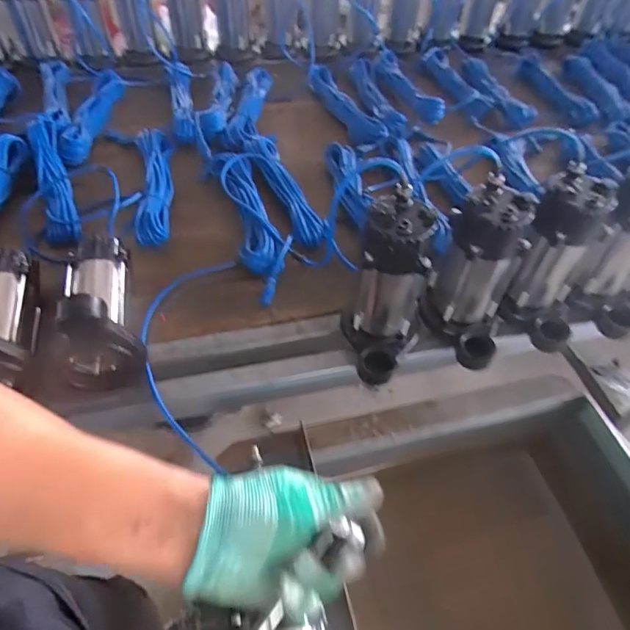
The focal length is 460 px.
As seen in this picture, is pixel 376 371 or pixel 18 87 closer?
pixel 376 371

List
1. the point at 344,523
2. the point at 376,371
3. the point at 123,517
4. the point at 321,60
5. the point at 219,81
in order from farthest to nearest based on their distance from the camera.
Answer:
the point at 321,60 > the point at 219,81 > the point at 376,371 > the point at 344,523 > the point at 123,517

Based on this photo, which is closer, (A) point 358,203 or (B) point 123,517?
(B) point 123,517

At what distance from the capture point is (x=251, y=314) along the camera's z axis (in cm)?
75.6

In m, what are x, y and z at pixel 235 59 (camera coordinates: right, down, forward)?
(-0.231, -0.739, 1.341)

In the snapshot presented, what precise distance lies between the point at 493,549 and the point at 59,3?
4.672 ft

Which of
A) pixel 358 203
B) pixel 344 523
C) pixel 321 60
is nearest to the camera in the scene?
pixel 344 523

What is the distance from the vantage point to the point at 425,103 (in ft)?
3.577

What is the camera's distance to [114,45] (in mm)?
1260

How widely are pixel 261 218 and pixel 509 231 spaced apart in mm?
415

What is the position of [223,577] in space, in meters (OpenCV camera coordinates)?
(-0.060, 0.173, 0.306)

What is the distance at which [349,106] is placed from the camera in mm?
1122

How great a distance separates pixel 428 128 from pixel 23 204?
2.956 feet

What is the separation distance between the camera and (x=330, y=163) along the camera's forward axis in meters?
0.967

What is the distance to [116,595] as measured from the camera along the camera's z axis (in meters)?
0.610

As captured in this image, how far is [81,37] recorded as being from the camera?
113.9cm

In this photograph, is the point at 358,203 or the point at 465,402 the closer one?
the point at 465,402

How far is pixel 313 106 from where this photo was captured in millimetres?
1148

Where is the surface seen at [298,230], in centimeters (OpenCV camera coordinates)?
(-3.0, -15.6, 85.3)

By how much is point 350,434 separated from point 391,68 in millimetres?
1048

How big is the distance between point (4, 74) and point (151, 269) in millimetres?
731

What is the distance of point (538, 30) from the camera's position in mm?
1412

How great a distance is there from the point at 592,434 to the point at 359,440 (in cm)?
35.4
